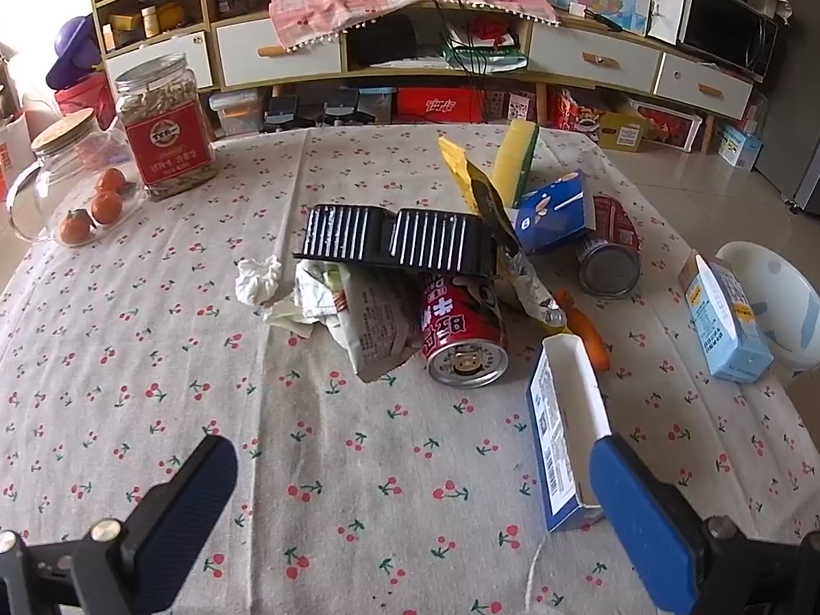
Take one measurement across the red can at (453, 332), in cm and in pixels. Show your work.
Actual span ≈ 4.9 cm
Endpoints: (420, 332), (505, 332)
Span in the image = 505 − 420 = 85 px
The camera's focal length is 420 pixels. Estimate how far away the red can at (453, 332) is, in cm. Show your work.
Depth = focal length × actual span ÷ span in the image = 420 × 4.9 ÷ 85 = 24.2 cm
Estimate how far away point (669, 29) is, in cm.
95.1
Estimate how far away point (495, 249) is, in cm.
26.1
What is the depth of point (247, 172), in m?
0.43
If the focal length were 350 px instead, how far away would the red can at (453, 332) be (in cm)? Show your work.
Depth = focal length × actual span ÷ span in the image = 350 × 4.9 ÷ 85 = 20.2 cm
